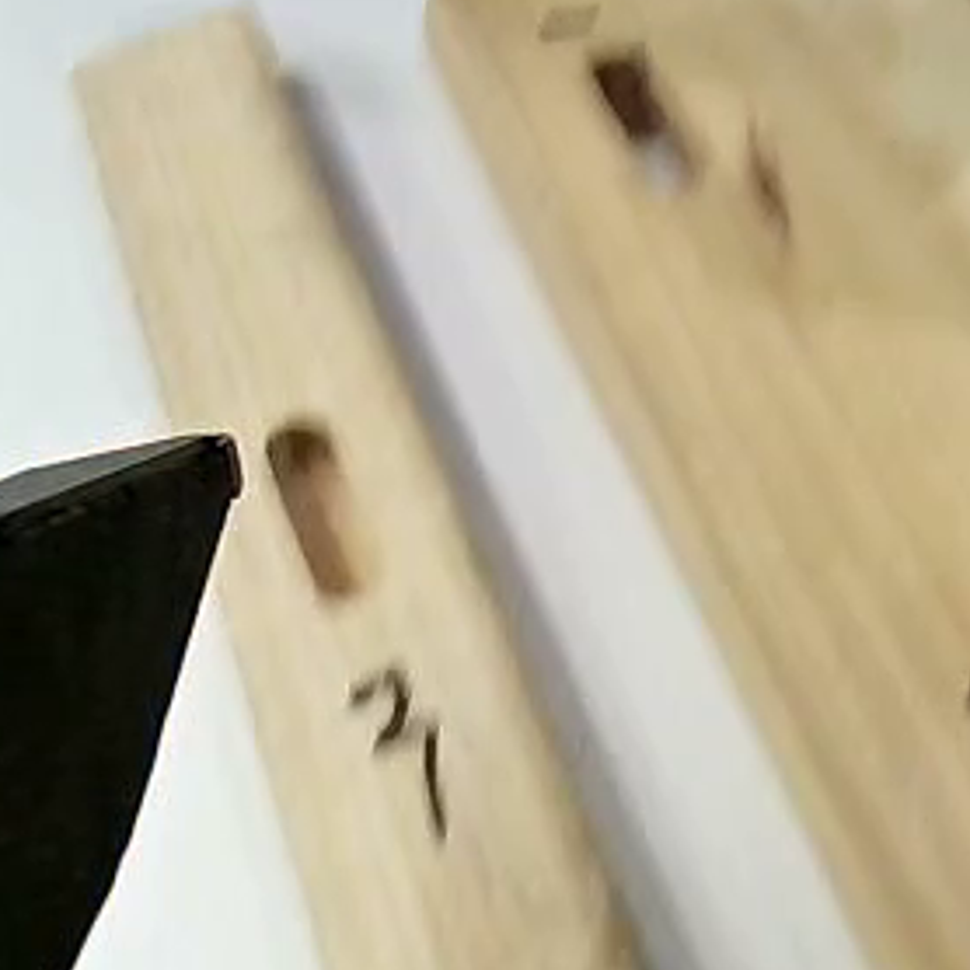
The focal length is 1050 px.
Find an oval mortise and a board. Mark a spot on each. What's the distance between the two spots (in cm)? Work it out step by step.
Oval mortise: at (301, 448), depth ≈ 16.2 cm
Board: at (479, 954), depth ≈ 12.9 cm
Gap across the image ≈ 6.8 cm
Depth gap = 16.2 - 12.9 = 3.3 cm
Distance = √(gap across the image² + depth gap²) = √(6.8² + 3.3²) = 7.6 cm
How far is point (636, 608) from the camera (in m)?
0.17
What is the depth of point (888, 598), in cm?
15.4
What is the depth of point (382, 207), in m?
0.21
